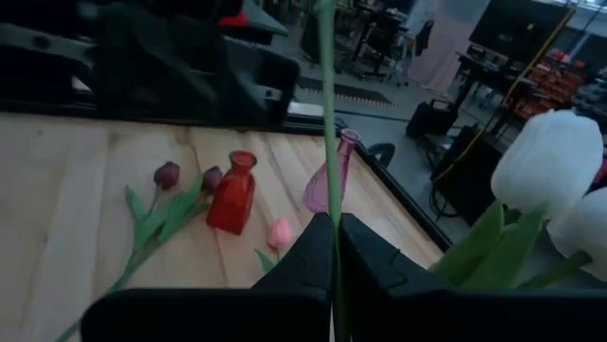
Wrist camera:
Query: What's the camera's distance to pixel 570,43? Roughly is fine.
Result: 4.37 meters
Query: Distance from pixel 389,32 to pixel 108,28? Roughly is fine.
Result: 4.96 meters
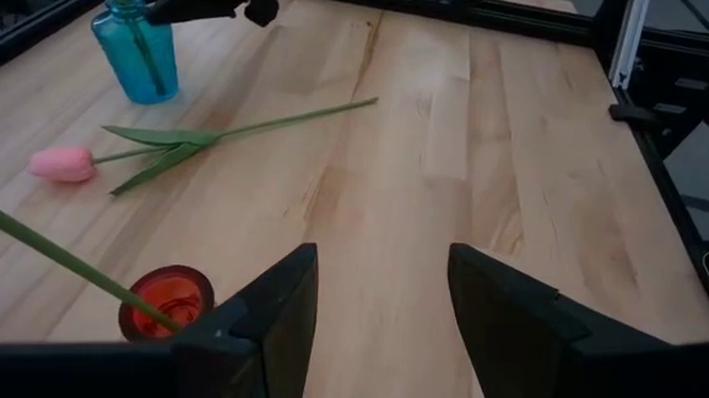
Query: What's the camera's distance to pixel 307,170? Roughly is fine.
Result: 0.38 meters
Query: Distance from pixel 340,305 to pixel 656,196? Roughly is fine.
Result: 0.35 meters
